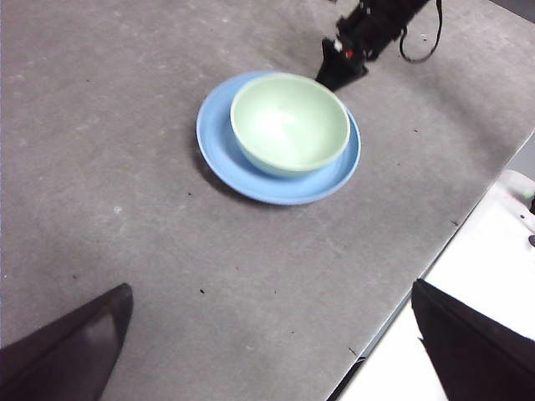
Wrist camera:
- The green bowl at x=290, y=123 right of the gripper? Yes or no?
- yes
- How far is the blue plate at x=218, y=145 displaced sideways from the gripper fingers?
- left: 7.1cm
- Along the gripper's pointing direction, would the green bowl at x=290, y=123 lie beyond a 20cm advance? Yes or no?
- yes
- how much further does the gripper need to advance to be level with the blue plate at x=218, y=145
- 36.9cm
